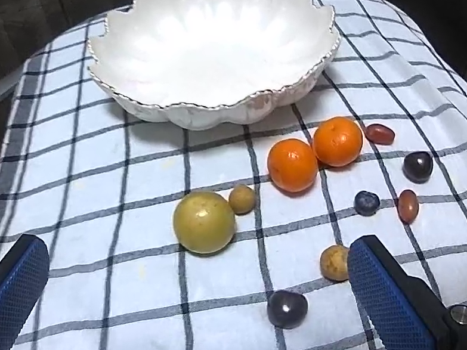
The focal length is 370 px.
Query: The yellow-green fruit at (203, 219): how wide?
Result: From the image, the width of the yellow-green fruit at (203, 219) is estimated at 46 mm.
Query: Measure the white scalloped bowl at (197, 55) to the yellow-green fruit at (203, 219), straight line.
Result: The real-world distance between the white scalloped bowl at (197, 55) and the yellow-green fruit at (203, 219) is approximately 264 mm.
